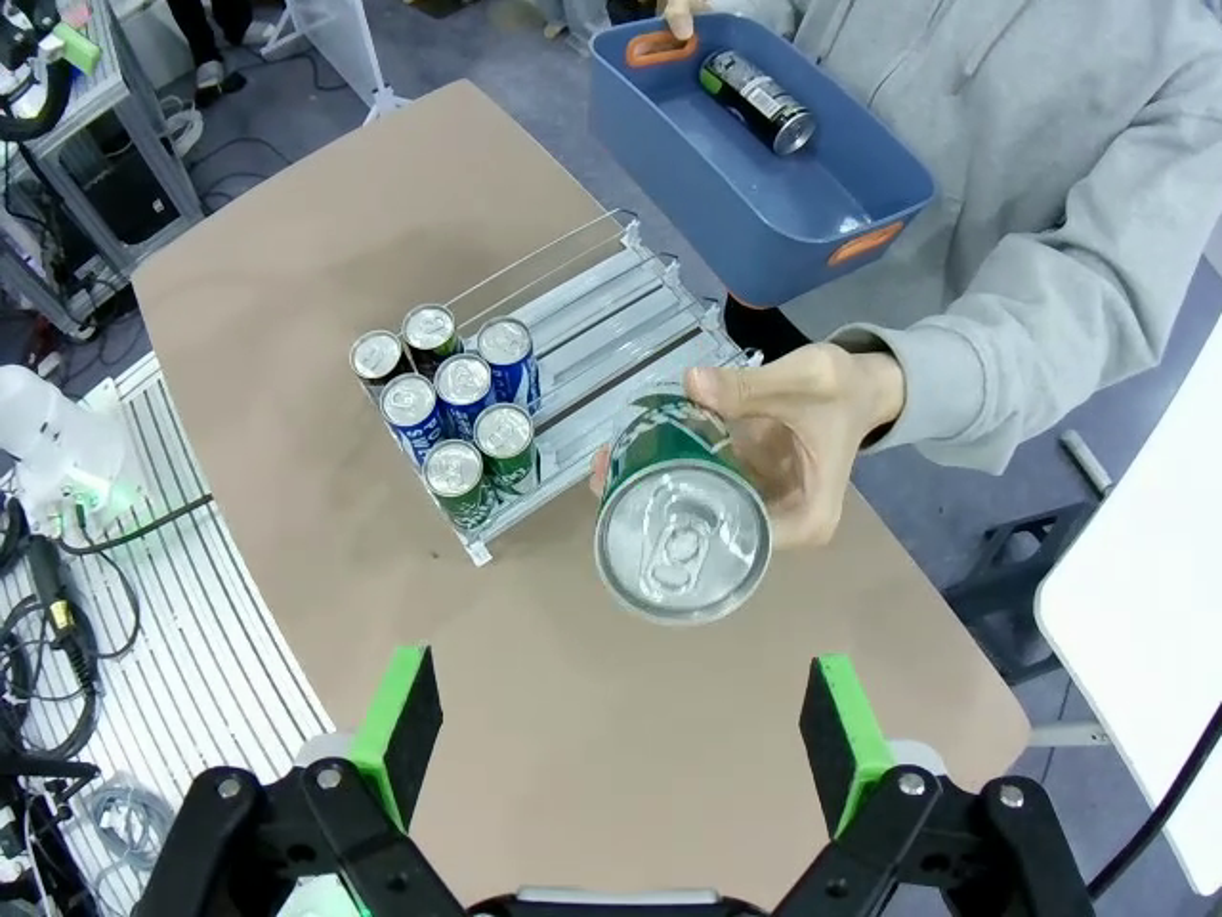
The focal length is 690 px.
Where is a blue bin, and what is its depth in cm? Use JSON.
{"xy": [753, 214], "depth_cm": 44.4}
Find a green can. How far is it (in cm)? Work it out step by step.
Pixel: (451, 469)
Opposite edges: (437, 501), (481, 468)
Size in the image = √((481 - 437)² + (501 - 468)²) = 55 px
Physical size ≈ 4.7 cm
Depth = focal length · physical size / size in the image = 690 · 4.7 / 55 = 59.0 cm
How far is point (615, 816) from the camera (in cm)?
61.1
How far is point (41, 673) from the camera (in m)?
0.731
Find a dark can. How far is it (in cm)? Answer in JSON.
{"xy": [778, 119], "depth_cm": 54.3}
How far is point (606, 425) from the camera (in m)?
0.734
